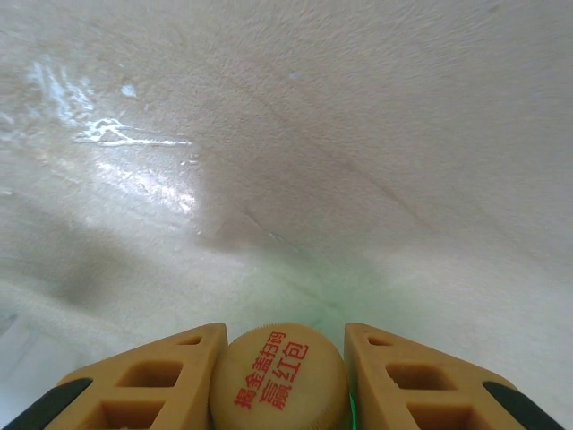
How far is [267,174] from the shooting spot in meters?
0.102

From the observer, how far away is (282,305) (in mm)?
125

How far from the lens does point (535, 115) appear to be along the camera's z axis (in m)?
0.096

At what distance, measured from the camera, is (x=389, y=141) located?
0.098 m

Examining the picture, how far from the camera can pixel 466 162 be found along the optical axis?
102 millimetres

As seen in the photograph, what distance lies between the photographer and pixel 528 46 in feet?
0.288

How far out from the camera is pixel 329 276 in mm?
120

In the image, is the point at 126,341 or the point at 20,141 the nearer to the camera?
the point at 20,141

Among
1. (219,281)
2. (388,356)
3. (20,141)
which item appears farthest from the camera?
(219,281)

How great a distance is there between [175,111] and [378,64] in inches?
2.13

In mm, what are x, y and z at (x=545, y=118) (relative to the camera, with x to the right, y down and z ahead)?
(72, -26, 96)

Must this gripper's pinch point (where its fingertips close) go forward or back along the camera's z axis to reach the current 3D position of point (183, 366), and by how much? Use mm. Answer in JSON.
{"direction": "back", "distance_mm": 25}

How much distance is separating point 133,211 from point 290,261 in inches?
2.03

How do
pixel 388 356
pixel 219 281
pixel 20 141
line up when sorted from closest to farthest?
pixel 388 356 → pixel 20 141 → pixel 219 281

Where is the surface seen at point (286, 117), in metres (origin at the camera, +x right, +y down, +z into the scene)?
(0.001, -0.026, 0.095)

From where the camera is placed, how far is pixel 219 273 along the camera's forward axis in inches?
4.66

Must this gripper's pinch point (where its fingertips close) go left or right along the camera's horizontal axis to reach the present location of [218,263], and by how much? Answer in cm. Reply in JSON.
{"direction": "left", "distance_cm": 2.3}

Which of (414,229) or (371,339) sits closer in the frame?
(371,339)

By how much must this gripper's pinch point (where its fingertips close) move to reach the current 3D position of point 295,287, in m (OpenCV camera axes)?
(0.003, -0.008, 0.028)

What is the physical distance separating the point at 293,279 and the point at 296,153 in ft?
0.145

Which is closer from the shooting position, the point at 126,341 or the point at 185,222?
the point at 185,222

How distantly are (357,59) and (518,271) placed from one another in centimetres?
9.1

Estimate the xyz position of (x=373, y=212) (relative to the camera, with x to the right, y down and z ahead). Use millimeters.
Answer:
(28, 0, 109)

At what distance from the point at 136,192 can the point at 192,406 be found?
6.5cm

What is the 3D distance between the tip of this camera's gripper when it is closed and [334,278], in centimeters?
3.3

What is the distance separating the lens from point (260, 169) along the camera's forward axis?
0.102 m

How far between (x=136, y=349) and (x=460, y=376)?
6.5 centimetres
